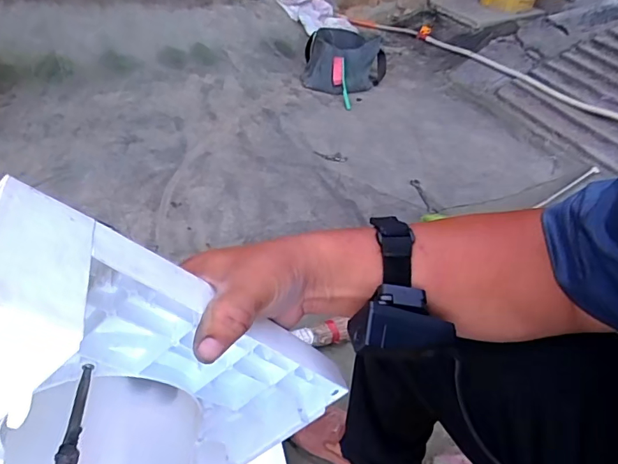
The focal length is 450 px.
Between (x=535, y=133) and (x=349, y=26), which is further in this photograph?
(x=349, y=26)

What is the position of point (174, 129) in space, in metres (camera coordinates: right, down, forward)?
(-0.445, -0.333, 1.499)

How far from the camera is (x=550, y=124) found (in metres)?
1.616

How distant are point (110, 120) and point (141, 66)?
0.409m

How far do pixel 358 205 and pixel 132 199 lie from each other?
0.623 metres

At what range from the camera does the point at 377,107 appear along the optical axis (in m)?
1.706

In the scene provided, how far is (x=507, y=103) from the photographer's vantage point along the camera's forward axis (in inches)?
66.97

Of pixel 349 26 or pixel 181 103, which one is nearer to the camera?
pixel 181 103

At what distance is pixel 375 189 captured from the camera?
1.369m

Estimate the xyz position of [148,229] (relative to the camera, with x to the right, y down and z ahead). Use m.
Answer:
(-0.408, -0.005, 1.130)

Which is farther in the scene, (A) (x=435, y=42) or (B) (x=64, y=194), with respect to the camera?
(A) (x=435, y=42)

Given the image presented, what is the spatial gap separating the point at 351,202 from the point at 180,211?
0.475 metres

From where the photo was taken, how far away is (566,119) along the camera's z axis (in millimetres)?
1623

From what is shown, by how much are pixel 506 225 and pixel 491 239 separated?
19 mm

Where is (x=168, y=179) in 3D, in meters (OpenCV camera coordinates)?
(-0.411, -0.152, 1.313)

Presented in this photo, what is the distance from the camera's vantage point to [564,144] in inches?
61.51

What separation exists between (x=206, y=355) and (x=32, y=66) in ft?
6.090

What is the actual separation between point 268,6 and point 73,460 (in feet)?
7.492

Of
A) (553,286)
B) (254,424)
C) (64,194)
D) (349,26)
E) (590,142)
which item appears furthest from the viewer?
(349,26)

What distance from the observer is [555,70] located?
1.751 metres

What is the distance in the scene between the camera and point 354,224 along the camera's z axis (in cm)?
127.5

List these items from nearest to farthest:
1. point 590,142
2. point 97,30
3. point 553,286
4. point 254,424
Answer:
point 553,286 → point 254,424 → point 590,142 → point 97,30

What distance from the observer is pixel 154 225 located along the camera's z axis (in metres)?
1.132
